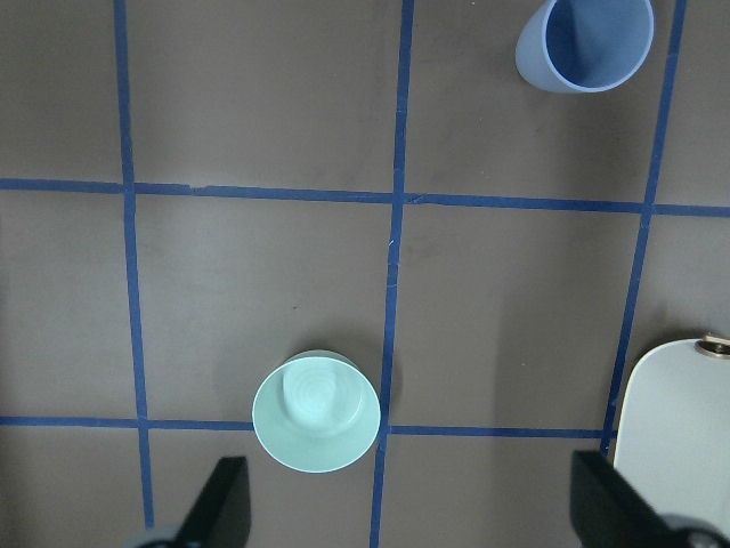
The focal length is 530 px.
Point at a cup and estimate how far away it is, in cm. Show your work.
Pixel: (315, 405)
Edge pixels: (273, 371), (360, 457)
Size in pixels = sqrt((360 - 273)^2 + (457 - 371)^2) = 122 px
Physical size ≈ 11.6 cm
Distance = focal length * physical size / size in pixels = 530 * 11.6 / 122 = 50.4 cm
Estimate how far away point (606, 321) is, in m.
0.522
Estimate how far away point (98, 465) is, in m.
0.547
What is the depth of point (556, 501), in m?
0.574
